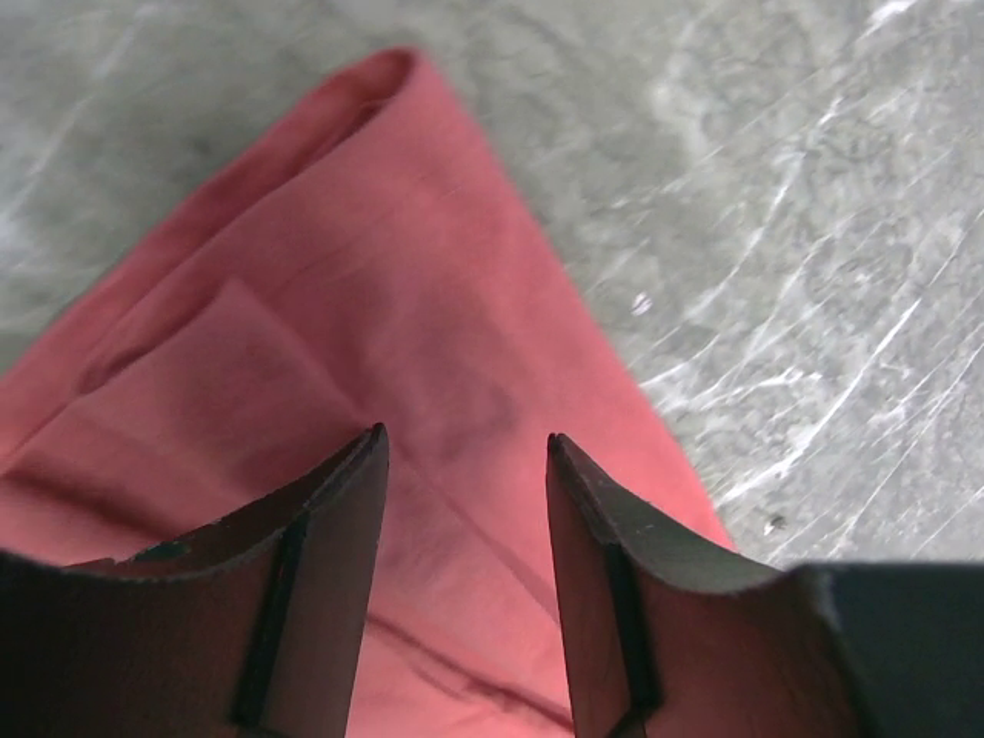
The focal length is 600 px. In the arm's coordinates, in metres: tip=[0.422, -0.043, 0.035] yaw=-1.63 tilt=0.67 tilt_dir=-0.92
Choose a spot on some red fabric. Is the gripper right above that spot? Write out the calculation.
Red fabric: at (360, 275)
Spot straight below the gripper: (437, 415)
Offset right in the image: about -0.019 m
Offset up in the image: about 0.043 m
Image right, in the arm's axes = (cos(yaw), sin(yaw)) = (cos(-1.63), sin(-1.63)) = (-0.059, -0.998)
Image up, in the arm's axes = (-sin(yaw), cos(yaw)) = (0.998, -0.059)
Move = offset right * image right + offset up * image up = -0.019 * (-0.059, -0.998) + 0.043 * (0.998, -0.059) = (0.044, 0.016) m
Target = tip + move = (0.422, -0.043) + (0.044, 0.016) = (0.466, -0.027) m
Length of the move = sqrt(0.044^2 + 0.016^2) = 0.047 m
Lined up (within 0.02 m)? 0.047 >= 0.02, so no
